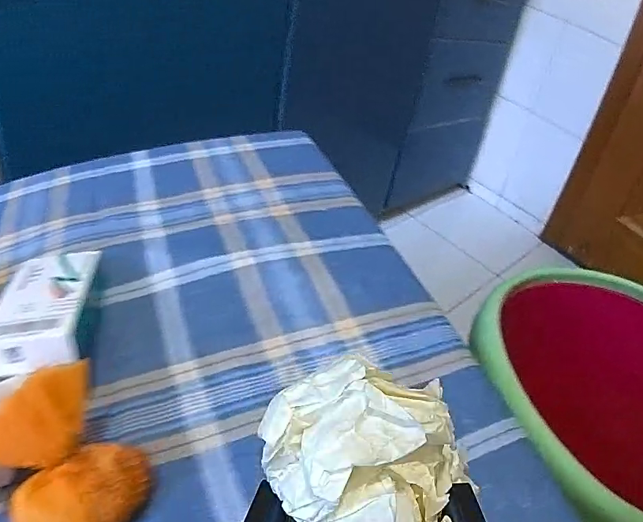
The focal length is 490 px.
depth reading for the spot at (201, 455): 7.5in
farther one between the white box at (42, 311) and the basin at (587, 382): the basin
spatial distance the spot at (360, 225) to the white box at (42, 311): 8.2in
depth of the crumpled pale yellow paper ball at (362, 453): 3.6in
Distance (the crumpled pale yellow paper ball at (362, 453), the blue checked table at (240, 240)): 8.8in
nearer item, the spot at (471, 513) vs the blue checked table at (240, 240): the spot at (471, 513)
